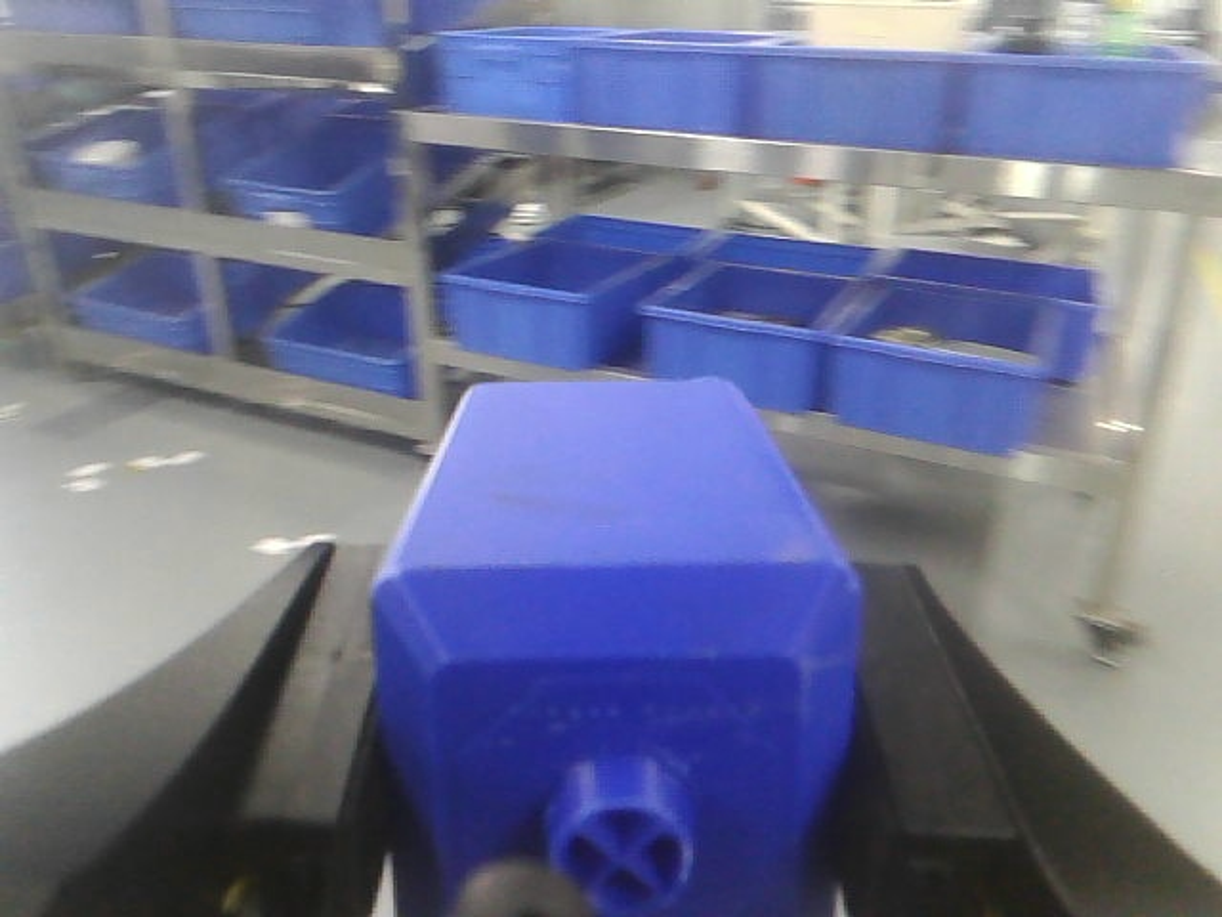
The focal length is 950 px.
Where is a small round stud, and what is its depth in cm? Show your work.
Pixel: (621, 862)
Edges: (548, 836), (694, 836)
Size in the image = 694 - 548 = 146 px
Physical size: about 1.2 cm
Depth = focal length * physical size / size in the image = 950 * 1.2 / 146 = 7.8 cm
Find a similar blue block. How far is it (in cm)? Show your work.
Pixel: (621, 595)
Edges: (375, 648), (858, 648)
Size in the image = 858 - 375 = 483 px
Physical size: about 4.3 cm
Depth = focal length * physical size / size in the image = 950 * 4.3 / 483 = 8.5 cm
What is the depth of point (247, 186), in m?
2.375
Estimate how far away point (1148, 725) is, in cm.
162.8
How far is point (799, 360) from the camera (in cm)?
172.8
